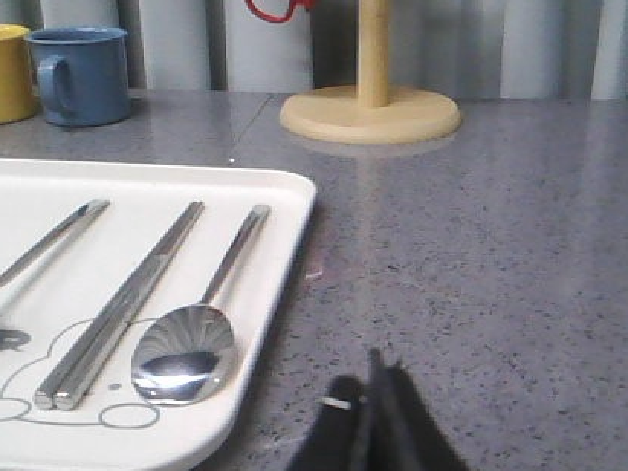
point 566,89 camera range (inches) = 27.5
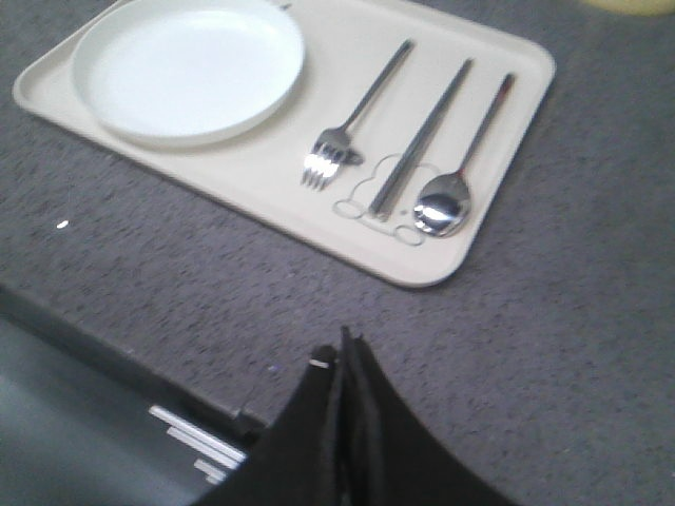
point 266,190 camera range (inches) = 14.7
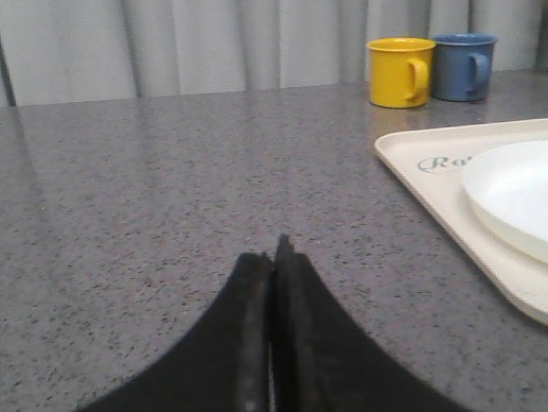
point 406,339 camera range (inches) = 9.7
